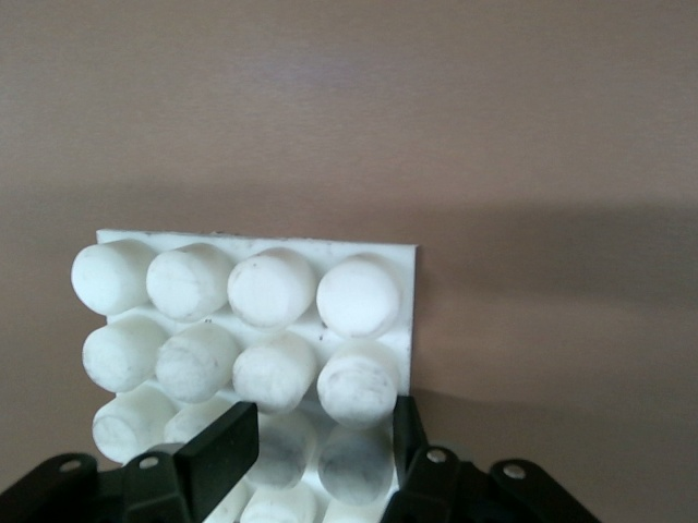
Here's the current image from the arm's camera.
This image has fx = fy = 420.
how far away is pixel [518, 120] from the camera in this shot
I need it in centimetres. 13.6 centimetres
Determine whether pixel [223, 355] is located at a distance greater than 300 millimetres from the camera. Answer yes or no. no
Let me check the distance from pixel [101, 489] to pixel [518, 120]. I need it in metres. 0.157 metres
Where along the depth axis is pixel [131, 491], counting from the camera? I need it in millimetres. 94 millimetres
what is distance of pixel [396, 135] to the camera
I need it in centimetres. 14.7 centimetres
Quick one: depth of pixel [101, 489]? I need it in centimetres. 10.1 centimetres
